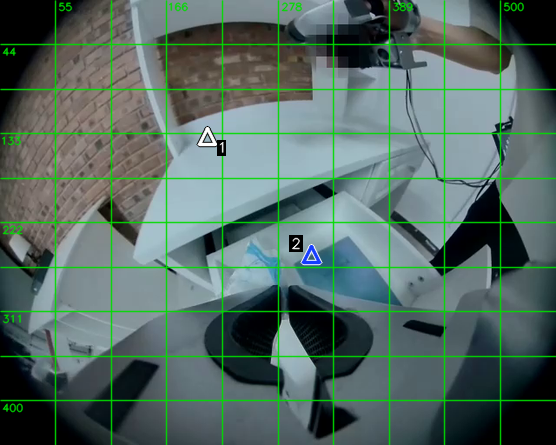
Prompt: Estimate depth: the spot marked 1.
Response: ~16.1 inches

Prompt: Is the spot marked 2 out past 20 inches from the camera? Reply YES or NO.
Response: NO

